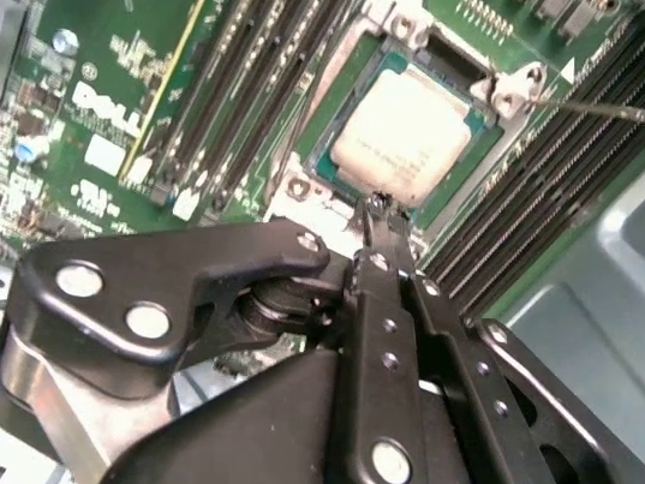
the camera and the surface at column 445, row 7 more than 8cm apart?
Yes.
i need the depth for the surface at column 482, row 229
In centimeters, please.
Approximately 20.1cm.
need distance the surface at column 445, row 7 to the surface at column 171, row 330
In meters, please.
Approximately 0.148m.
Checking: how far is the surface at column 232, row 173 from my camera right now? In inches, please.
Approximately 7.6in.
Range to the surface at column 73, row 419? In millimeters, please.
Approximately 63mm.
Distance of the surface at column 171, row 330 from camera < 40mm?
No.
